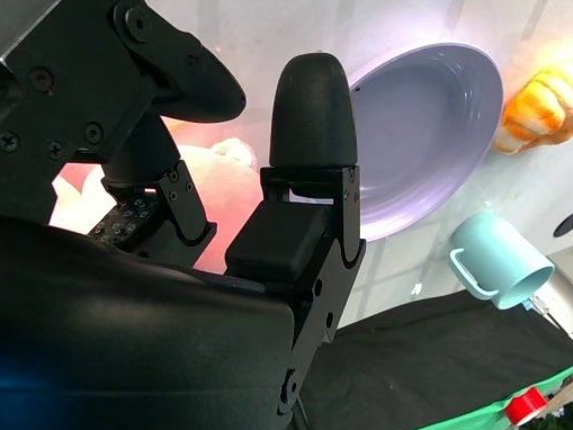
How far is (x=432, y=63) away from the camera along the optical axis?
0.999ft

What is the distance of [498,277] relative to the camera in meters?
0.468

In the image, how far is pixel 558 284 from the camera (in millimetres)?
1826

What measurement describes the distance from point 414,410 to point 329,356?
192mm

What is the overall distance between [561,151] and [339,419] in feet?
1.942

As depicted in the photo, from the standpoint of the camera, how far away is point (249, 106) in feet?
0.936

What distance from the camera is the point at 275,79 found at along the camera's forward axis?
279 millimetres

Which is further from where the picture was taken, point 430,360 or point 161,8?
point 430,360

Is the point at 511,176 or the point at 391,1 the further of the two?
the point at 511,176

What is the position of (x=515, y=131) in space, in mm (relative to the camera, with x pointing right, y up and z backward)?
(206, 76, -389)

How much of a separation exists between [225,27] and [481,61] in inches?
6.88

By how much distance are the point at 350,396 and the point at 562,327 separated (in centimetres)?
58.6

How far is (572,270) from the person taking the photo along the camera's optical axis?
1.825m

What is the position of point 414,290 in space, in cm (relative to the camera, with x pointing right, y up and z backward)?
(17.3, -10.3, -59.5)

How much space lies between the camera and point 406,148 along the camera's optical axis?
371 millimetres

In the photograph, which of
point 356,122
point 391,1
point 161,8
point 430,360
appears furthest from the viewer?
point 430,360

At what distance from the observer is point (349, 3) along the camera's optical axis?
26.4 centimetres

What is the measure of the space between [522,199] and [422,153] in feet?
0.786

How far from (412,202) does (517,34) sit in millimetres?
160

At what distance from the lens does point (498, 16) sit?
0.318 m

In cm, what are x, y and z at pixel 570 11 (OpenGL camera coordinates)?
(23.2, 16.6, -34.6)

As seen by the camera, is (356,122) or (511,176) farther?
(511,176)

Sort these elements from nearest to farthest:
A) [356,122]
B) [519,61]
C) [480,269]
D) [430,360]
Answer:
[356,122], [519,61], [480,269], [430,360]
